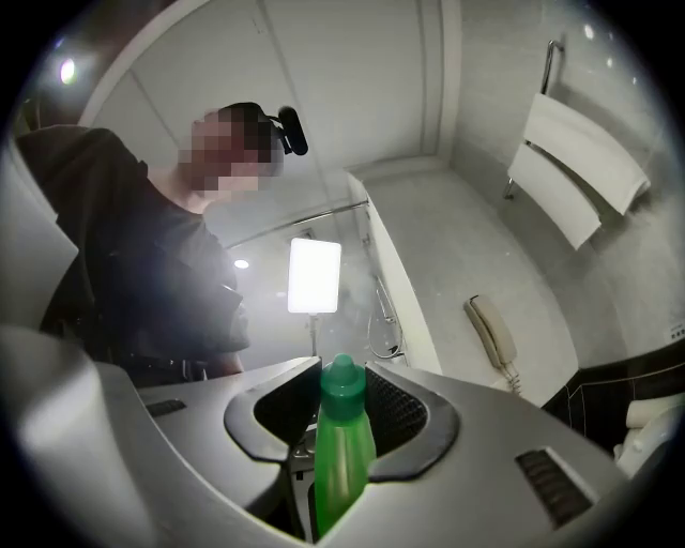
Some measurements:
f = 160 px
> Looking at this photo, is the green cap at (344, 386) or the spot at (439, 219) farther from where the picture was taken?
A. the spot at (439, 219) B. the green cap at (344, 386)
A
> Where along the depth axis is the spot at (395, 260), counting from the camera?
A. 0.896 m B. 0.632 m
B
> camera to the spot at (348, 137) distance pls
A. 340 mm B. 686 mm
B
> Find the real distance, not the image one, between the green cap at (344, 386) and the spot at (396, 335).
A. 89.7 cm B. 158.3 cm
A
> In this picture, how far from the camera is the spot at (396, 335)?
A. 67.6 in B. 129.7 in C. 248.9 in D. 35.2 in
D
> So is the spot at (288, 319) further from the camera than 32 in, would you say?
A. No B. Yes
B
